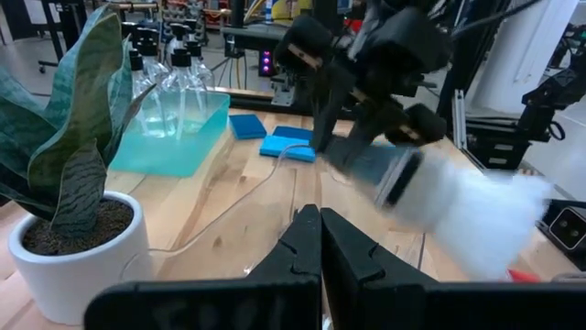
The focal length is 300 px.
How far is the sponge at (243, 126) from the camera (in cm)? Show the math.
Actual span ≈ 6.7 cm
Edge pixels: (232, 126), (263, 126)
Span in the image = 263 - 232 = 31 px
Depth = focal length * actual span / span in the image = 300 * 6.7 / 31 = 64.8 cm
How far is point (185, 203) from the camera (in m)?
0.429
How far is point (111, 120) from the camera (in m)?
0.215
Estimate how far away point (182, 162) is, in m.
0.474
